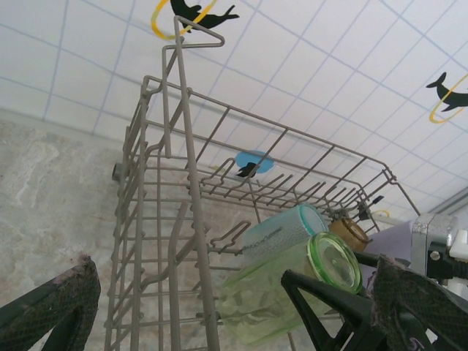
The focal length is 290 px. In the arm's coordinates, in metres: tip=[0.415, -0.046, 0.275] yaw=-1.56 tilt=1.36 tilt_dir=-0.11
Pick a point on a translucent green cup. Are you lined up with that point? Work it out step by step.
Translucent green cup: pixel (256, 307)
Going straight down, the gripper lands at: (164, 342)
Offset right in the image ~ 0.118 m
Offset up in the image ~ 0.081 m
Image right, in the arm's axes = (cos(yaw), sin(yaw)) = (cos(-1.56), sin(-1.56)) = (0.011, -1.000)
Image up, in the arm's axes = (-sin(yaw), cos(yaw)) = (1.000, 0.011)
Move = offset right * image right + offset up * image up = 0.118 * (0.011, -1.000) + 0.081 * (1.000, 0.011) = (0.082, -0.117) m
Goal = tip + move = (0.415, -0.046) + (0.082, -0.117) = (0.497, -0.163) m
Distance to move = sqrt(0.082**2 + (-0.117)**2) = 0.143 m
Lined up (within 0.02 m)? 0.143 >= 0.02, so no
